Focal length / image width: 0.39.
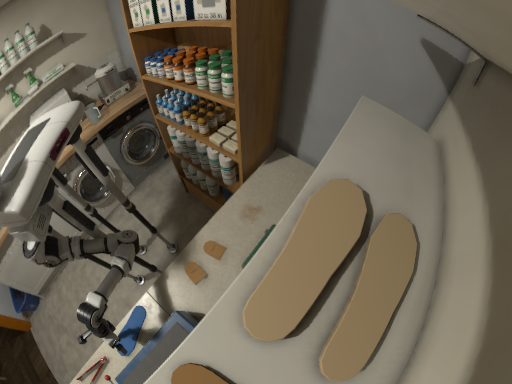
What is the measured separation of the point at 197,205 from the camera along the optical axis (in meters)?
1.846

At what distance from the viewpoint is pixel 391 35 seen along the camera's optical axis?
390mm

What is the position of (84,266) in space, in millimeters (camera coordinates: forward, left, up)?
(1405, 1746, -758)

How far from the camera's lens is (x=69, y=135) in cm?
44.4

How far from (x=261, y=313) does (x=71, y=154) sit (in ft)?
5.635

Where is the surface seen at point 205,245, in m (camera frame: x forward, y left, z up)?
(0.763, 0.202, -0.214)

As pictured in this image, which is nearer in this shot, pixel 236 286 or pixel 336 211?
pixel 236 286

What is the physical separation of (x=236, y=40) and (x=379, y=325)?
0.686 meters

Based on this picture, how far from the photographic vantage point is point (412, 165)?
33.8cm

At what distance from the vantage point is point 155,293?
2.117 ft

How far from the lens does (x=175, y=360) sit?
6.36 inches

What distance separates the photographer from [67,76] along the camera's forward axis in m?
1.016

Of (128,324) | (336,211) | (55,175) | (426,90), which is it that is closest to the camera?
(336,211)

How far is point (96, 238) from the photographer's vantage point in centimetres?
62.1

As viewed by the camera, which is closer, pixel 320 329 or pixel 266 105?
pixel 320 329

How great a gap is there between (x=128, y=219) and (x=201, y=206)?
79.7cm

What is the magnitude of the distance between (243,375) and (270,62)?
2.794 ft

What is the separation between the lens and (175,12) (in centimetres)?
47.7

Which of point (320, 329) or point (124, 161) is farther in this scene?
point (124, 161)

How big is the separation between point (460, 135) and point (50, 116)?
1293mm

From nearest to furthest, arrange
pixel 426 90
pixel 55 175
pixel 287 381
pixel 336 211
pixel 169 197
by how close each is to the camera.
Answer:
pixel 287 381 → pixel 336 211 → pixel 426 90 → pixel 55 175 → pixel 169 197

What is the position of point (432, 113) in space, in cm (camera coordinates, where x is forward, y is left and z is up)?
(47.0, -62.1, 27.6)

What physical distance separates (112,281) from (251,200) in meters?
0.649
